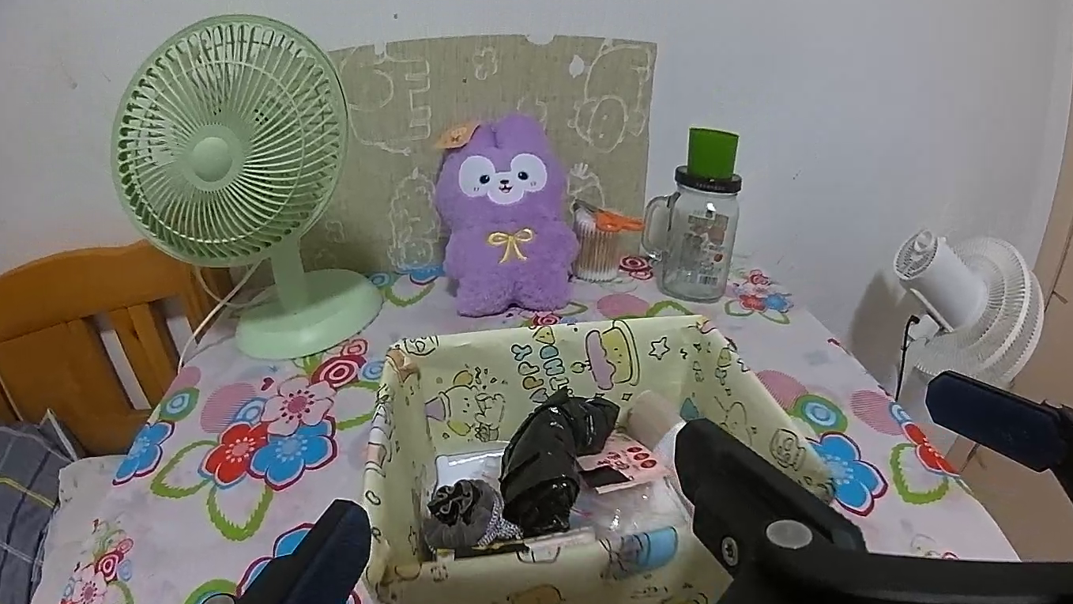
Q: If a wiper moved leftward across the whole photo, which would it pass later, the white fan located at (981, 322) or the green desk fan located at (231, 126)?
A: the green desk fan
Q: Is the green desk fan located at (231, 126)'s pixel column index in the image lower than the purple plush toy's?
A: yes
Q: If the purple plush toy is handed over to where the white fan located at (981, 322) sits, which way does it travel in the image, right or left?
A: right
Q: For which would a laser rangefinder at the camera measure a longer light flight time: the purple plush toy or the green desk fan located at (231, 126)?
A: the purple plush toy
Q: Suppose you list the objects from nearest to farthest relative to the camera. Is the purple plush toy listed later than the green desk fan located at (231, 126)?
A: yes
